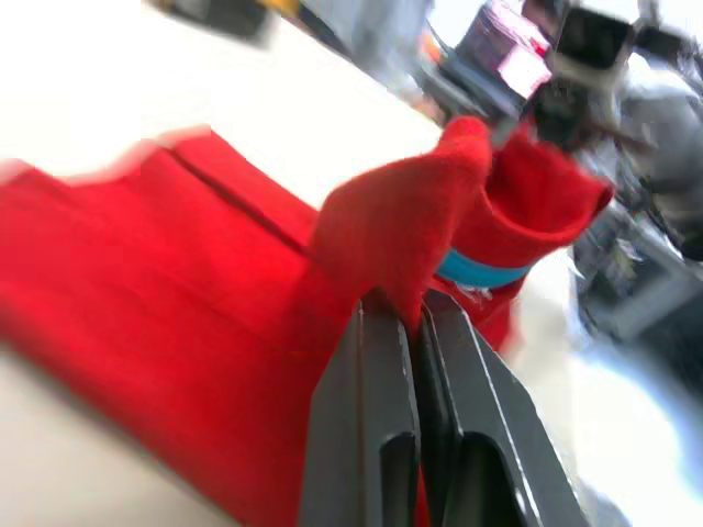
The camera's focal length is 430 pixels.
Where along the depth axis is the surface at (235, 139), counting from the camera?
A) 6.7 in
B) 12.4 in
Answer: B) 12.4 in
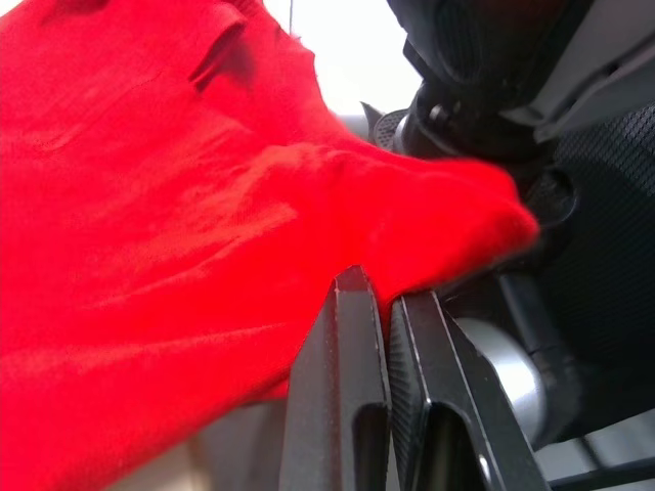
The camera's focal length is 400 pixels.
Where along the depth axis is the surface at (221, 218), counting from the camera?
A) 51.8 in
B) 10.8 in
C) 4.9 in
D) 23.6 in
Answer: C) 4.9 in
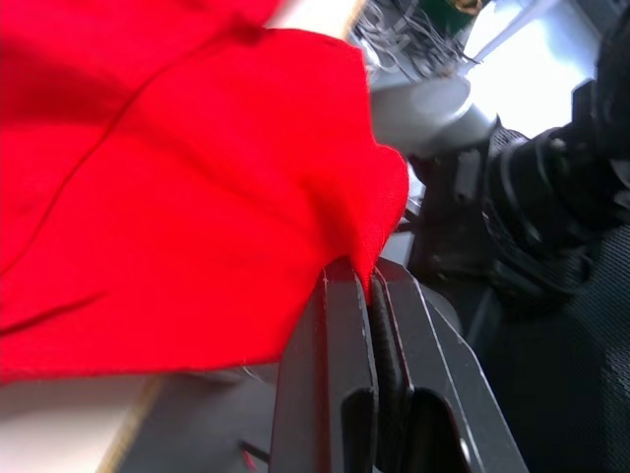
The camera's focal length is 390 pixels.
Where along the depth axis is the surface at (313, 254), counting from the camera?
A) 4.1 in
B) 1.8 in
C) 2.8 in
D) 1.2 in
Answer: A) 4.1 in
